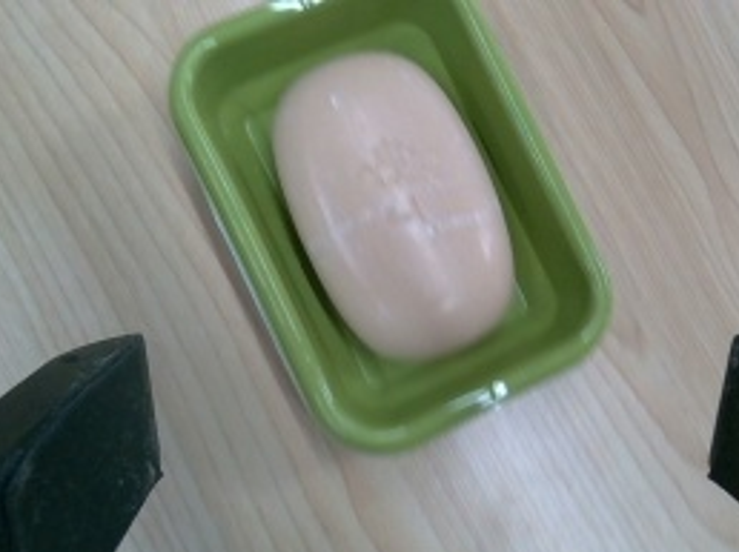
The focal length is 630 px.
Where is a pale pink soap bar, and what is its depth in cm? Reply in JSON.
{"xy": [393, 207], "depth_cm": 16.9}
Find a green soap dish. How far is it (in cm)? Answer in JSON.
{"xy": [385, 404], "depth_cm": 19.1}
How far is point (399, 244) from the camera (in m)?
0.169
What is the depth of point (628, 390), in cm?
21.2
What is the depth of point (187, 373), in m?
0.199
